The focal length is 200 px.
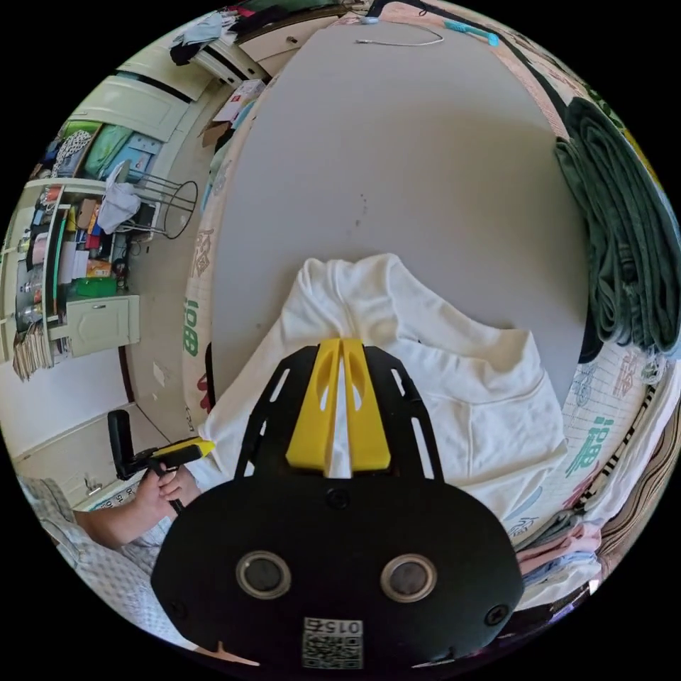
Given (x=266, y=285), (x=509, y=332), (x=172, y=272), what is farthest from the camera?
(x=172, y=272)

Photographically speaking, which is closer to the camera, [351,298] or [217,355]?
[351,298]

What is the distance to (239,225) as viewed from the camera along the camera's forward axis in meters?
0.20

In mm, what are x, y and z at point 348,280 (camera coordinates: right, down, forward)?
(7, -56, 162)

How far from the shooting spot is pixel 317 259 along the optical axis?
0.584 feet

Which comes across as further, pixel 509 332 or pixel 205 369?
pixel 205 369

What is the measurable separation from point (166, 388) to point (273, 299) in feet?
5.32

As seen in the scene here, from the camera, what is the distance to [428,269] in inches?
6.01

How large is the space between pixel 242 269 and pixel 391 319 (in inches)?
6.94

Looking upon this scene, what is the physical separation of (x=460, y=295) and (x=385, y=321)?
0.07 meters

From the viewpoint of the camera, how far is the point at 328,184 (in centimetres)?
16.1

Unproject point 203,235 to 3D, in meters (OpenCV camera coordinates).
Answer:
(-0.222, -0.182, 0.248)

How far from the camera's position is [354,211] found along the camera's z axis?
0.16 m

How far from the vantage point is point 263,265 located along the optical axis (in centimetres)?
19.6

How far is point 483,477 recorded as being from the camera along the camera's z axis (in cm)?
16.3

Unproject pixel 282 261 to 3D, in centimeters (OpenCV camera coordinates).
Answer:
(-5.9, -8.8, 18.9)

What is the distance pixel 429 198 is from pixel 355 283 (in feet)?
0.35

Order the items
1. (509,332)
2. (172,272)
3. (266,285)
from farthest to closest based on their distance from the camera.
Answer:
(172,272), (266,285), (509,332)

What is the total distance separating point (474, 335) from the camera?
0.15 m

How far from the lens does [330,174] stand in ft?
0.52

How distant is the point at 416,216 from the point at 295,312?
140 millimetres

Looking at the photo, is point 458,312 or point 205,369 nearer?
point 458,312

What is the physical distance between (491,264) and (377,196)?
11.9 centimetres
